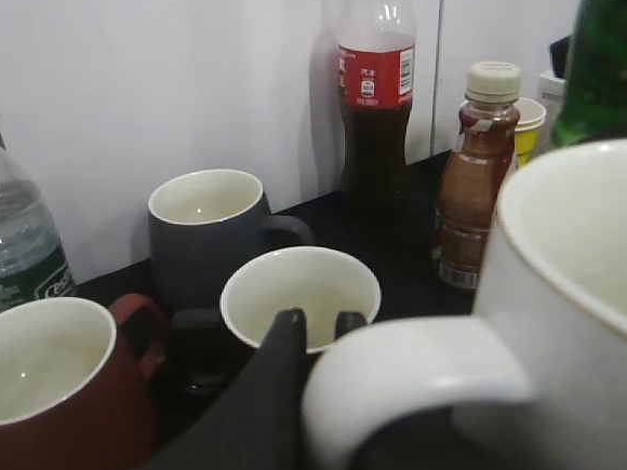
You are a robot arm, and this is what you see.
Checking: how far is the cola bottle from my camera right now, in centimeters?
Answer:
41.2 cm
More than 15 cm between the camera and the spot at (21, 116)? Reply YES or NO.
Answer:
YES
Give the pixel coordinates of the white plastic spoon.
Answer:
Not in the image
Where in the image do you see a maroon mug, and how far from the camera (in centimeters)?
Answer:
(37, 393), 26.4 cm
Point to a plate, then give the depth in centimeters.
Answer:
Not in frame
